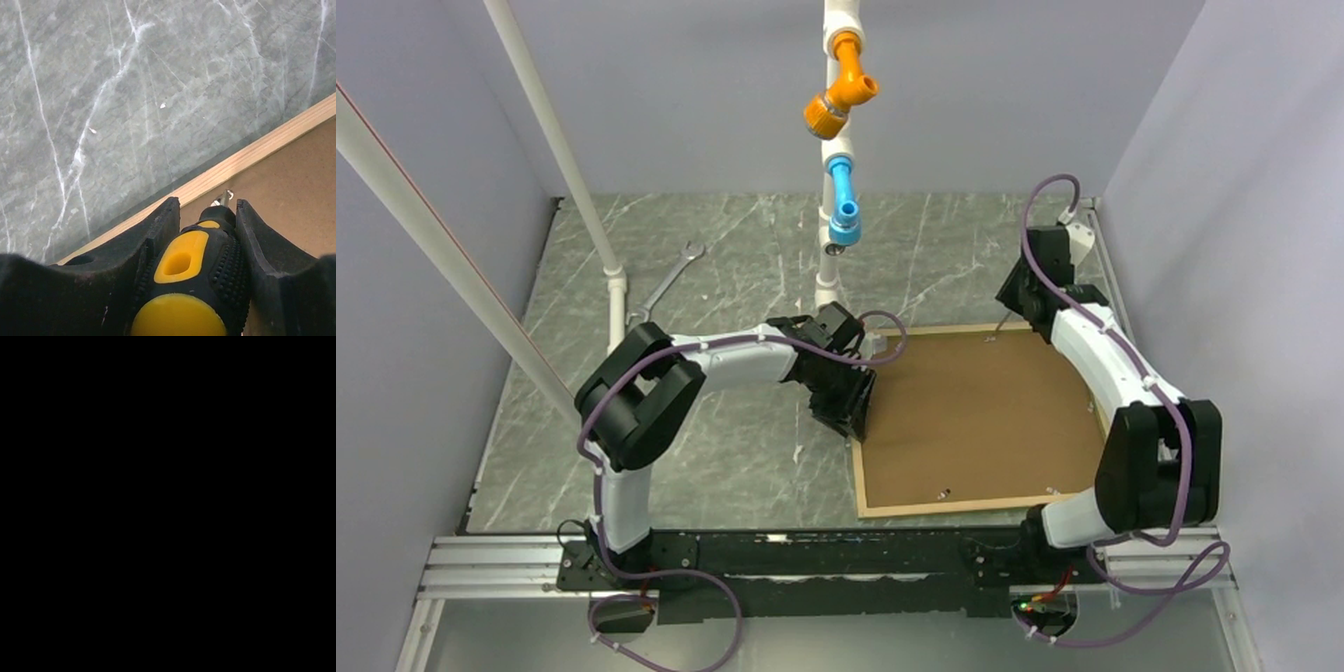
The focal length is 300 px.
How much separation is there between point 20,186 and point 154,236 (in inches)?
11.56

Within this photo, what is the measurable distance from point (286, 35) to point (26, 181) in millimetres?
298

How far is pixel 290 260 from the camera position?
0.235 ft

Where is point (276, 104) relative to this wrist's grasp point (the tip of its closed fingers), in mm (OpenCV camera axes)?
(76, -74, 107)

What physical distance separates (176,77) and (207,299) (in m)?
0.24

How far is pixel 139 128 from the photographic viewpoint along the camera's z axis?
0.30 metres

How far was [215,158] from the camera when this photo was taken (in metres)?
0.28

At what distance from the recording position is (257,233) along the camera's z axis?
94 millimetres

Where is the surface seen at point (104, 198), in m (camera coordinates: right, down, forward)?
(-0.061, 0.031, 0.317)

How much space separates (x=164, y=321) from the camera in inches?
2.89

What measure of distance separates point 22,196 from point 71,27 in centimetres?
18.3

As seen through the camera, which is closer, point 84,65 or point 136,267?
point 136,267

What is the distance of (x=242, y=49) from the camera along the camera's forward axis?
10.35 inches

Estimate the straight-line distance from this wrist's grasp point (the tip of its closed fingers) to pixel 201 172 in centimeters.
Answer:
13.4

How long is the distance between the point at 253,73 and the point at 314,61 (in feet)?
0.17

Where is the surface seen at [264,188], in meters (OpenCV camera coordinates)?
(0.083, 0.018, 0.253)

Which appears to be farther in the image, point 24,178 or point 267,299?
point 24,178

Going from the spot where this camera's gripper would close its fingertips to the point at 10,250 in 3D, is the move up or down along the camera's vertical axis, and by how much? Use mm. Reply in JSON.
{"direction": "down", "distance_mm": 71}

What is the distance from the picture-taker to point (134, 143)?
0.995ft

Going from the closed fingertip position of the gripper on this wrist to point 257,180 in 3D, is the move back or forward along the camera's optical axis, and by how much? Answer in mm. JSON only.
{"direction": "forward", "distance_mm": 107}

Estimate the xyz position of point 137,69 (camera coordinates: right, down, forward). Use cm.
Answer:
(-2.8, -9.5, 29.9)

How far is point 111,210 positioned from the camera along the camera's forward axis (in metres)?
0.32

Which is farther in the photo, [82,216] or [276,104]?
[82,216]

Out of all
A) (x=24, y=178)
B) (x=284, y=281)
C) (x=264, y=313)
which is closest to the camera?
(x=284, y=281)

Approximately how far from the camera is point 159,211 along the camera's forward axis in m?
0.12

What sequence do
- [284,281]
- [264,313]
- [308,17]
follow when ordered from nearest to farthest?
[284,281] → [264,313] → [308,17]

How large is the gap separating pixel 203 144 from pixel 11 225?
0.754 ft
